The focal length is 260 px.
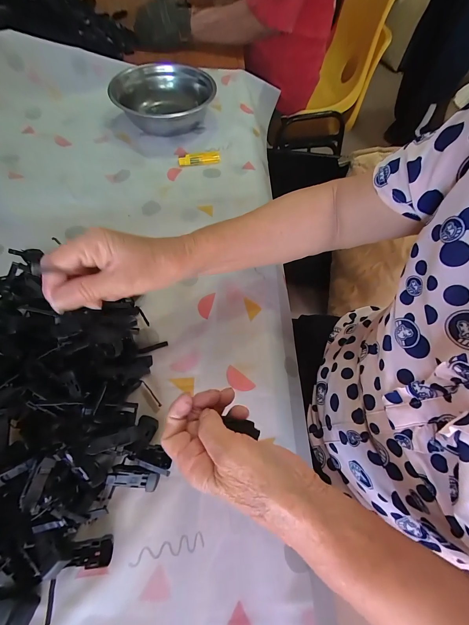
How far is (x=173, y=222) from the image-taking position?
17.34 inches

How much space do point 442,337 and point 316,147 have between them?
1.036 metres

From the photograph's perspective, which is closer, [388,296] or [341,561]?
[341,561]

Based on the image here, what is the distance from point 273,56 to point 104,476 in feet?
3.293

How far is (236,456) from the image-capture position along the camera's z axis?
185mm

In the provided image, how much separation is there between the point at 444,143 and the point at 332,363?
0.264m

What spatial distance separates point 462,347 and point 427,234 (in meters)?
0.100

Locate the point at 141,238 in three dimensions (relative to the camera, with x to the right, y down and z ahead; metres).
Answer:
(-0.085, -0.067, 0.239)

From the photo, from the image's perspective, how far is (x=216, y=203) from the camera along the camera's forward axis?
0.450m

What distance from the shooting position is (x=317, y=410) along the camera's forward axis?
387 millimetres

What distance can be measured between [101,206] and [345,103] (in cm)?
94.4

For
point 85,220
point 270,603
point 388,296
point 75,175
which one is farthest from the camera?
point 388,296

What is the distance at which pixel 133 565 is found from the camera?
0.239 metres

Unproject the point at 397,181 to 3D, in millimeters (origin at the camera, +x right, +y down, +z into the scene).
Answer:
(150, -120, 242)

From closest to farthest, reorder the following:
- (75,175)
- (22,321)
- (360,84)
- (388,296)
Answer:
1. (22,321)
2. (75,175)
3. (388,296)
4. (360,84)

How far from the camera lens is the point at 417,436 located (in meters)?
0.239

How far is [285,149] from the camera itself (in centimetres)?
100.9

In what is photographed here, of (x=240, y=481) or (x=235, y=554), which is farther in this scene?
(x=235, y=554)

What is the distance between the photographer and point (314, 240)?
32.9 centimetres

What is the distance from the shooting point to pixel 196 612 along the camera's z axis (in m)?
0.226

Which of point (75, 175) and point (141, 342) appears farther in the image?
point (75, 175)

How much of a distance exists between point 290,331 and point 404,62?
5.227 feet

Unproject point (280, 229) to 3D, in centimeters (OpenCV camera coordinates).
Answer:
(5.2, -9.4, 30.1)
